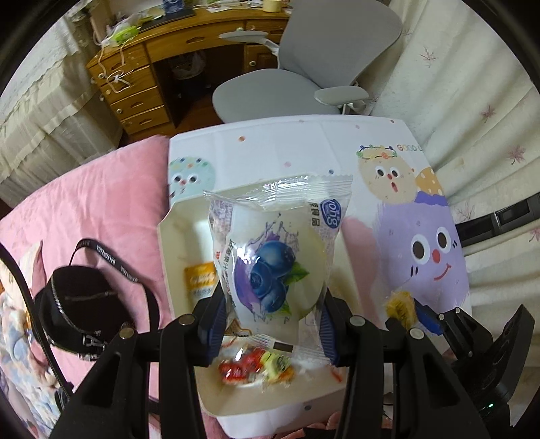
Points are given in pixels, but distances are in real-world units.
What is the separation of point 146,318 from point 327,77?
3.232 feet

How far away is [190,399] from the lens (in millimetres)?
40

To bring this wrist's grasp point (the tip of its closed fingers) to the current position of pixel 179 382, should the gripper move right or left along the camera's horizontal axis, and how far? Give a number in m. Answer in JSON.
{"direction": "left", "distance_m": 0.026}

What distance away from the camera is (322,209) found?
3.80 inches

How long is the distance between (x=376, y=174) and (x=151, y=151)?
0.617m

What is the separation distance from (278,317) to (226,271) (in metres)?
0.032

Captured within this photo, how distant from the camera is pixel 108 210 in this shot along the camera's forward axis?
1.548 feet

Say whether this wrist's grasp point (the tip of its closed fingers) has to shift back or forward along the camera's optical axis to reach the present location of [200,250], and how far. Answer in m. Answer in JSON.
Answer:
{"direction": "forward", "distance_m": 0.211}

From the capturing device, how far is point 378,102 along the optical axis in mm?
554

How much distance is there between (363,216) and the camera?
0.379 metres

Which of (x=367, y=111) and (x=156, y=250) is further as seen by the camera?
(x=367, y=111)

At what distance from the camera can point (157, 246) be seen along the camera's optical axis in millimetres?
467

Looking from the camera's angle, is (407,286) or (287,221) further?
(407,286)

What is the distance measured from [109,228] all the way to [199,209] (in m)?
0.374

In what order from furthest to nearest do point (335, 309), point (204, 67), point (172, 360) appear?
1. point (204, 67)
2. point (335, 309)
3. point (172, 360)

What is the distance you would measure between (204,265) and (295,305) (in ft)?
0.837

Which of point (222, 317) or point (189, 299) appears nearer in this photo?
point (222, 317)

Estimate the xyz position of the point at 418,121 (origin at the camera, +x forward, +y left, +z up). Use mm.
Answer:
(455, -462, 335)

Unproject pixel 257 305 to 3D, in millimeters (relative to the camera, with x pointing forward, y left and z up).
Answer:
(88, 5, -34)

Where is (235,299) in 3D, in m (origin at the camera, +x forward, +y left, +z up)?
(0.090, 0.015, -0.032)

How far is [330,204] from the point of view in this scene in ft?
0.325

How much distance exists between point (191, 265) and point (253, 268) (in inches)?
10.88

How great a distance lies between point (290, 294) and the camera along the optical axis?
0.287 feet

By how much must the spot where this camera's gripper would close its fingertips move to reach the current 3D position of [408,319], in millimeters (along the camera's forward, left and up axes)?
(28, -138, -55)

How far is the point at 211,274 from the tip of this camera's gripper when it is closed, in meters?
0.202

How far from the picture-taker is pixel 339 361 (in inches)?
2.48

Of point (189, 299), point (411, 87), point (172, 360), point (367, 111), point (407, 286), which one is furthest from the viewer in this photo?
point (367, 111)
